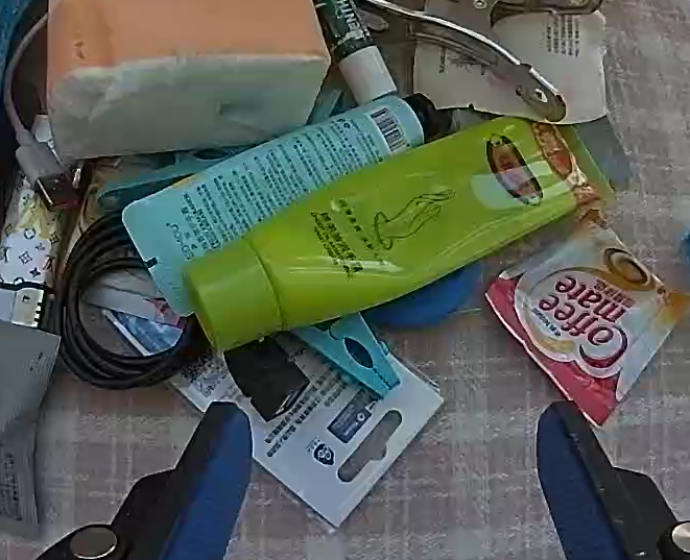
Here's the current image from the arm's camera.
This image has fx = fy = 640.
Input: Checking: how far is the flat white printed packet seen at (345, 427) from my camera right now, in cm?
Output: 20 cm
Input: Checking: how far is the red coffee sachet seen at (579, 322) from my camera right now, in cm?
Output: 21 cm
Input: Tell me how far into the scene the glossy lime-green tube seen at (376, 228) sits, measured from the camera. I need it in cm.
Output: 19 cm
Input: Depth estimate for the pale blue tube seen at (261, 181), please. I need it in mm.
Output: 189 mm
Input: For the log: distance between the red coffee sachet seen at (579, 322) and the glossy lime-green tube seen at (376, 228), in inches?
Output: 3 in
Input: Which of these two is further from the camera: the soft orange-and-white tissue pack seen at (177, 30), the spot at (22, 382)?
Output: the spot at (22, 382)
